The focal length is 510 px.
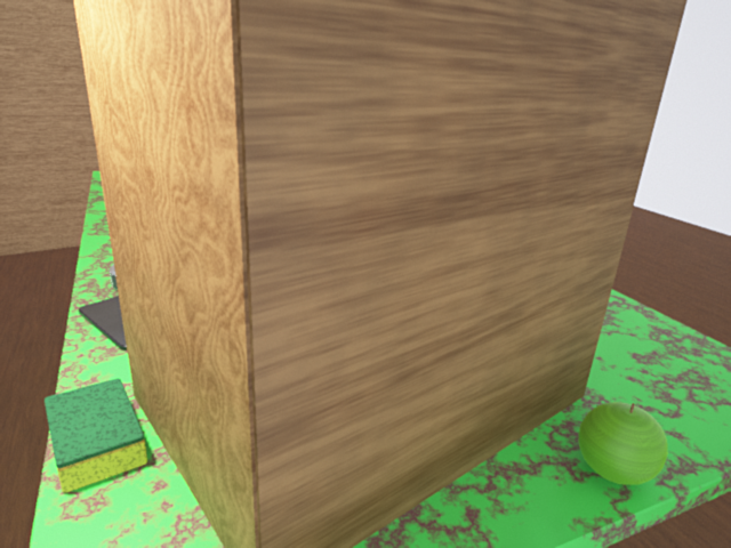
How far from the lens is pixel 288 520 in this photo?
36.8 centimetres

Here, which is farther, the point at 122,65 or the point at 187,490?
the point at 187,490

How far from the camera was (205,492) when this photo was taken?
0.44 meters

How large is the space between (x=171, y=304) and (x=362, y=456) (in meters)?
0.19

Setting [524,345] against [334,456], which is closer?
[334,456]

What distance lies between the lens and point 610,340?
0.79 meters

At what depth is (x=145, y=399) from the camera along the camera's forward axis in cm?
55.4

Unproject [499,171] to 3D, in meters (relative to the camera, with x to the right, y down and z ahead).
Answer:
(0.101, -0.077, 0.386)

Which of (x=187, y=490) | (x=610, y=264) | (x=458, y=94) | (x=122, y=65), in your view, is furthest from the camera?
(x=610, y=264)

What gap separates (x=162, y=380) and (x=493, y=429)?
0.33m

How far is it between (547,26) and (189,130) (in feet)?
0.85

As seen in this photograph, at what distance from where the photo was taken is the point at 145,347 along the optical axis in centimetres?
50.2

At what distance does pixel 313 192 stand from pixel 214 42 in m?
0.09

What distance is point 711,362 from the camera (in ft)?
2.44

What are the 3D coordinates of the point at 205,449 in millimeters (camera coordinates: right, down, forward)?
(-129, 141, 411)

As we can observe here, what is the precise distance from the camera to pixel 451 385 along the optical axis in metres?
0.45

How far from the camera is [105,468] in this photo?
482 mm

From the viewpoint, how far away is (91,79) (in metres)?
0.45

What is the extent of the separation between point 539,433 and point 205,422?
1.235ft

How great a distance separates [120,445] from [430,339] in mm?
313

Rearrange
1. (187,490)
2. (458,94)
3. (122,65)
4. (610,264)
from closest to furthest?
(458,94)
(122,65)
(187,490)
(610,264)

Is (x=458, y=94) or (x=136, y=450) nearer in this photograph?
(x=458, y=94)

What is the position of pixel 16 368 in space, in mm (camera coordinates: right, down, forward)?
(-1417, 383, 2080)
